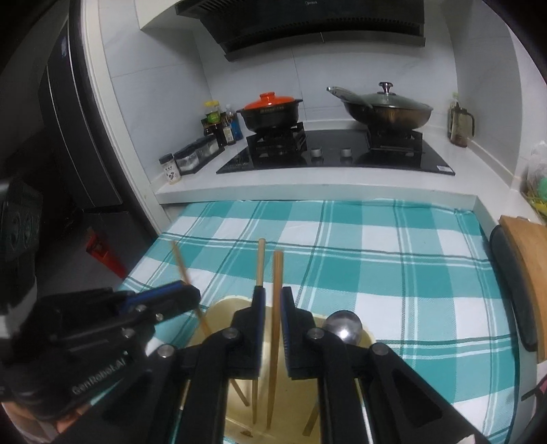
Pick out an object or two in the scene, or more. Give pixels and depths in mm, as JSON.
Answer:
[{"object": "cream utensil holder", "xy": [222, 306], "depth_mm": 203}, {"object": "metal spoon", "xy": [343, 326], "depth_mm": 151}]

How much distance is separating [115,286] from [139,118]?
1.611 m

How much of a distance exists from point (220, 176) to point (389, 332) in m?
0.618

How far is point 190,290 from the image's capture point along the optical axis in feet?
0.461

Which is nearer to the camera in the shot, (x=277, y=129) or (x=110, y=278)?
(x=277, y=129)

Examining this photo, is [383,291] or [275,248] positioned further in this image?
[275,248]

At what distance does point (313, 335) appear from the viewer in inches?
2.91

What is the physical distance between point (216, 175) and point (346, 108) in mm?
498

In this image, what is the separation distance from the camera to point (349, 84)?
0.700m

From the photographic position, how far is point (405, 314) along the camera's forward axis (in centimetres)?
24.8

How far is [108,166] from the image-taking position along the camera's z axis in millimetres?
576

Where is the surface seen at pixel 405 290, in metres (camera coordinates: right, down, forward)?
(0.217, 0.086, 0.277)

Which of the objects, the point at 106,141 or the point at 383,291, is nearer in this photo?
the point at 383,291

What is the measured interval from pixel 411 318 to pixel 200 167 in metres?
0.818

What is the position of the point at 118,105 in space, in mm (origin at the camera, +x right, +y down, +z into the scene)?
(-513, -443, 467)

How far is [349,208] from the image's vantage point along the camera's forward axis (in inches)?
18.12

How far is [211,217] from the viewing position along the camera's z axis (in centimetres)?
56.4

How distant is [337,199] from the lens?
48.1 cm
